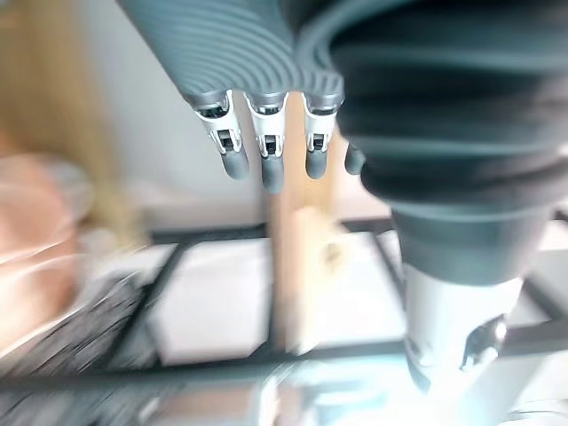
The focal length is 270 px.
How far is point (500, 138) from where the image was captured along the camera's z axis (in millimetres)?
44

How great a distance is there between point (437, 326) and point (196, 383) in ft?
0.854

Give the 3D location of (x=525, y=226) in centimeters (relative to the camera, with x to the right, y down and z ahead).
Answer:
(4.4, 0.1, 5.0)

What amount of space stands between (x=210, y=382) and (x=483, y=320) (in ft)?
0.863

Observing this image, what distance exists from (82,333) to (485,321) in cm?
39.8

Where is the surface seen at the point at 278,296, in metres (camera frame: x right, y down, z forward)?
(-0.012, 0.072, 0.253)

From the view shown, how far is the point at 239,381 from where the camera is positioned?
0.835 feet

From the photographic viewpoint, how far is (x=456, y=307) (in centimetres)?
6.1

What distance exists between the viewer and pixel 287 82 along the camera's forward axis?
0.076m

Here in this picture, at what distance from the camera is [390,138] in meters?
0.053

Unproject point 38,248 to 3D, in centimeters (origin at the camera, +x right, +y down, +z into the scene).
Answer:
(-28.0, 3.1, 29.5)

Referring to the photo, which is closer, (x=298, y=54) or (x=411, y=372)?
(x=298, y=54)

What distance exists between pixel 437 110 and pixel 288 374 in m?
0.271

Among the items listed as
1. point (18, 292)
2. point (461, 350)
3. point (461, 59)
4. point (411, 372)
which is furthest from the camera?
point (18, 292)

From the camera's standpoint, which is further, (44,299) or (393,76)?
(44,299)

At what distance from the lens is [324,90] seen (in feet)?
0.271

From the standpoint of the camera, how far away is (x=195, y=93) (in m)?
0.090

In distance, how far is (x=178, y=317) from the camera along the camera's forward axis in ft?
1.154

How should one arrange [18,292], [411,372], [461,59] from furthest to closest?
[18,292], [411,372], [461,59]

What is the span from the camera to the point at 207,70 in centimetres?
7.7

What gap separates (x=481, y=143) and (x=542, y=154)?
1.1cm

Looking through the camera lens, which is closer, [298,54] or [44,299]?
[298,54]
